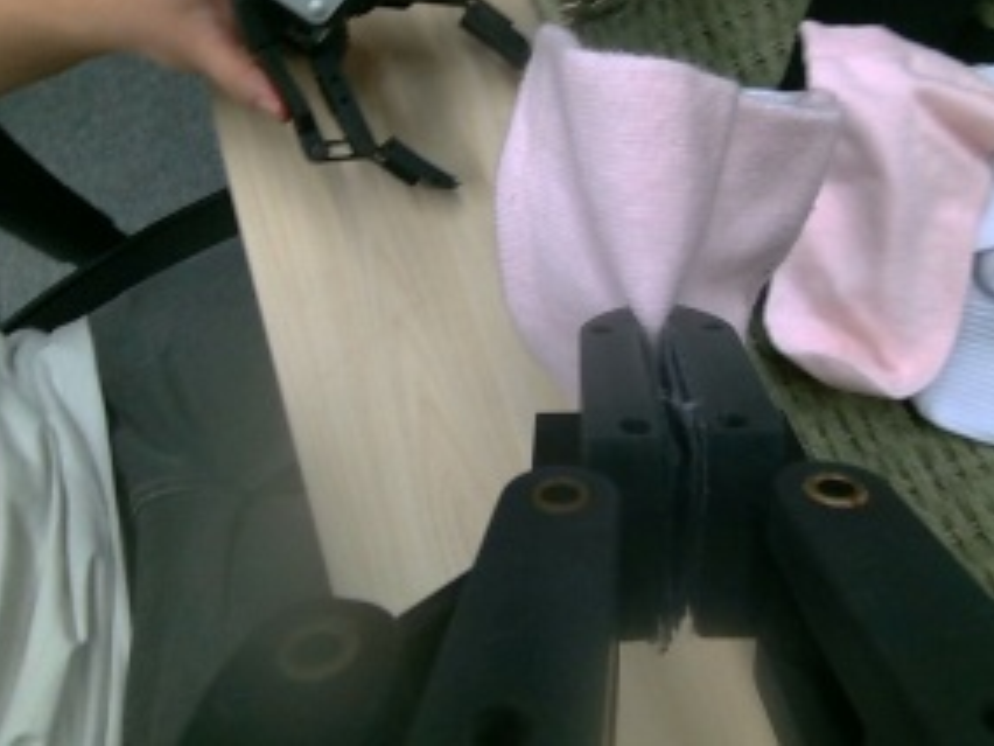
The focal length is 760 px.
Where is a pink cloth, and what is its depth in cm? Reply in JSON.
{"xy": [869, 281], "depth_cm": 30.3}
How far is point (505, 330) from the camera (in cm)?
36.8
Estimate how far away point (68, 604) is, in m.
0.41
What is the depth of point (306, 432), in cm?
37.8
